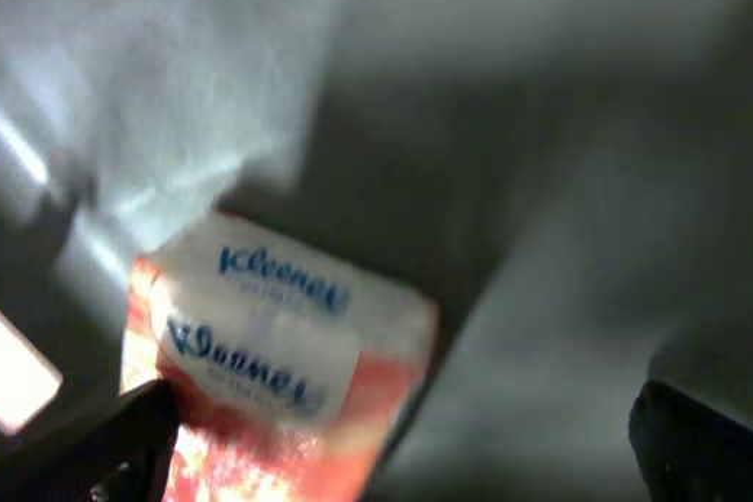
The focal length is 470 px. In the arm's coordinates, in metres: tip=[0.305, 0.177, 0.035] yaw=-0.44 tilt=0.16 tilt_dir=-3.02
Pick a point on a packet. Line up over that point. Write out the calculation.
Packet: at (285, 337)
Spot straight below the gripper: (398, 408)
Offset right in the picture ≈ -0.018 m
Offset up in the picture ≈ 0.022 m
Picture right, in the arm's axes = (cos(yaw), sin(yaw)) = (cos(-0.44), sin(-0.44)) = (0.905, -0.426)
Picture up, in the arm's axes = (-sin(yaw), cos(yaw)) = (0.426, 0.905)
Move = offset right × picture right + offset up × picture up = -0.018 × (0.905, -0.426) + 0.022 × (0.426, 0.905) = (-0.007, 0.028) m
Target = tip + move = (0.305, 0.177) + (-0.007, 0.028) = (0.298, 0.205) m
Distance to move = √((-0.007)² + 0.028²) = 0.029 m
Lined up to begin with (within 0.02 m)? 0.029 ≥ 0.02, so no
